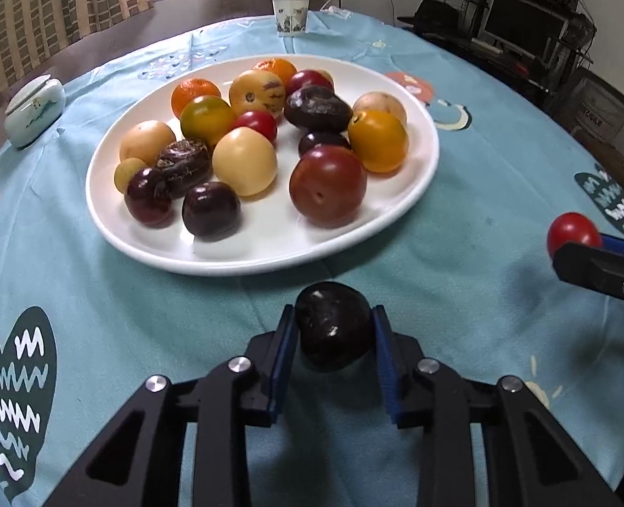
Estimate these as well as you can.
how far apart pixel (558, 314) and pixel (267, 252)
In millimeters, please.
179 mm.
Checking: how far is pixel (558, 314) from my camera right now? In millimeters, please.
122 mm.
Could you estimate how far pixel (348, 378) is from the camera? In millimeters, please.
113 mm.
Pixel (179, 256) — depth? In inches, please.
5.1 in.
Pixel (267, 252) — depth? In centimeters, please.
14.1 cm.
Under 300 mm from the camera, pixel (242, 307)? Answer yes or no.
Yes.
